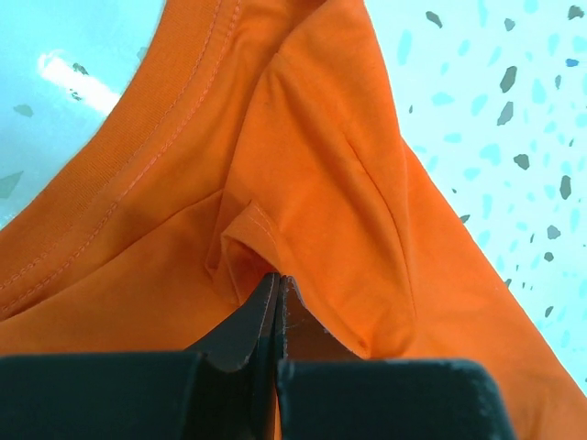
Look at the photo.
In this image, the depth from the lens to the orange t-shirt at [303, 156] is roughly 17.7 centimeters.
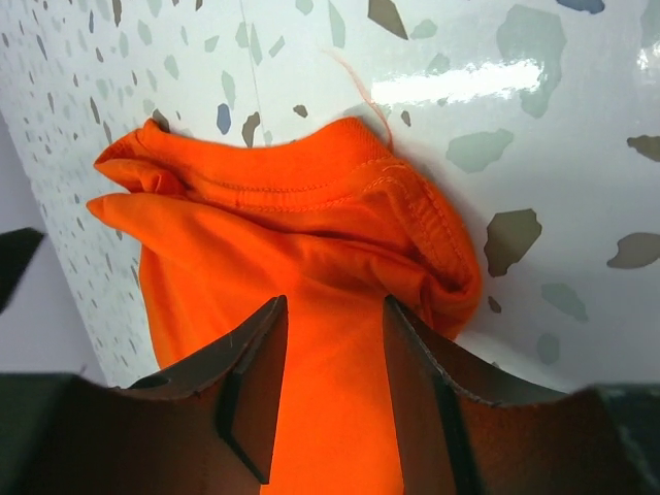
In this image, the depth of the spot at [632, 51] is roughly 8.9 centimeters.
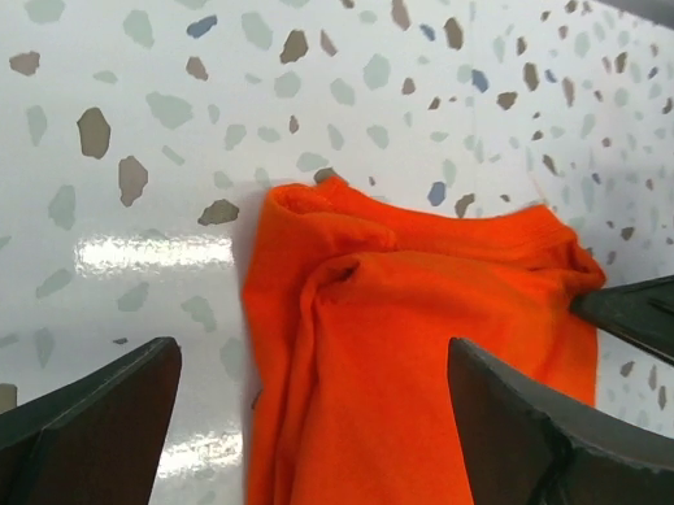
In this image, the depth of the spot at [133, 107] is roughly 21.5 centimeters.
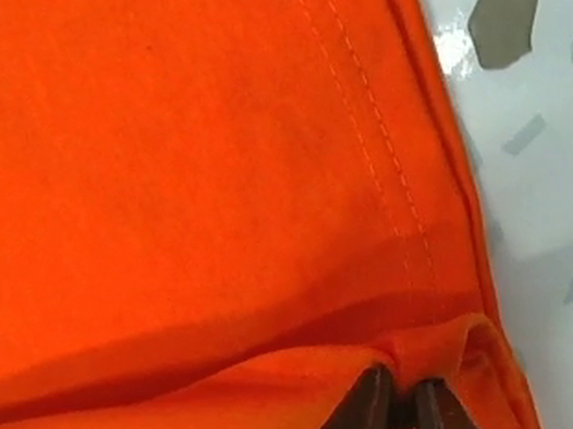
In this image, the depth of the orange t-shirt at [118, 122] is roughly 18.1 centimeters.
